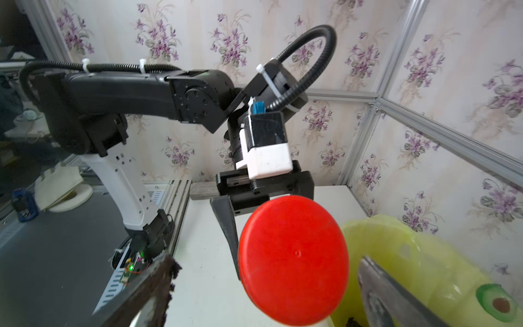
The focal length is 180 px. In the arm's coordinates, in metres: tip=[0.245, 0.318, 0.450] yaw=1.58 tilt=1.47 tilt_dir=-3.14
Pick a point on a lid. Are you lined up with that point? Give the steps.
Lid: pixel (292, 260)
Going straight down, the gripper lands at: (260, 289)
Offset right in the image: about 0.019 m
Offset up in the image: about 0.012 m
Image right, in the arm's axes = (cos(yaw), sin(yaw)) = (cos(1.58), sin(1.58)) = (-0.009, 1.000)
Image up, in the arm's axes = (-sin(yaw), cos(yaw)) = (-1.000, -0.009)
Move = offset right * image right + offset up * image up = 0.019 * (-0.009, 1.000) + 0.012 * (-1.000, -0.009) = (-0.012, 0.019) m
Goal = tip + move = (0.245, 0.318) + (-0.012, 0.019) = (0.233, 0.337) m
Length of the move = sqrt((-0.012)^2 + 0.019^2) = 0.022 m
Lined up (within 0.02 m)? 0.022 >= 0.02, so no
